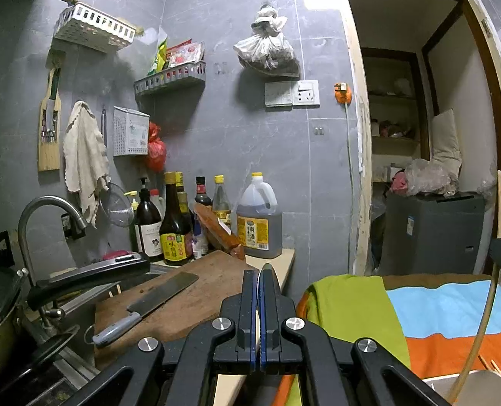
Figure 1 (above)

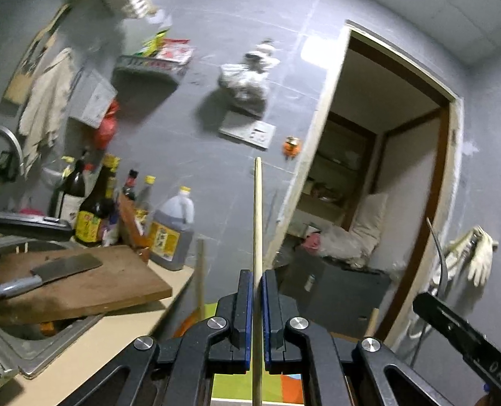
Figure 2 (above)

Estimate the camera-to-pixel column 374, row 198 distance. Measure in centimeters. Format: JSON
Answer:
{"result_cm": 168.4}
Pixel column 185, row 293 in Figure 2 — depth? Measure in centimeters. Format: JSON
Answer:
{"result_cm": 75.5}
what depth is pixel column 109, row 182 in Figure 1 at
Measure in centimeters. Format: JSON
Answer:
{"result_cm": 65.2}
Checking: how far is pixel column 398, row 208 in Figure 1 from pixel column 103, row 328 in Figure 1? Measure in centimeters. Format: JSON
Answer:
{"result_cm": 143.6}
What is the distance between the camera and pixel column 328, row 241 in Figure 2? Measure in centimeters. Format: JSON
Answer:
{"result_cm": 132.9}
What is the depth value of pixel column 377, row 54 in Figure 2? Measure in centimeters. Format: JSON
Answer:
{"result_cm": 87.0}
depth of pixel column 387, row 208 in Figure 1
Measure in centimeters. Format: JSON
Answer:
{"result_cm": 135.7}
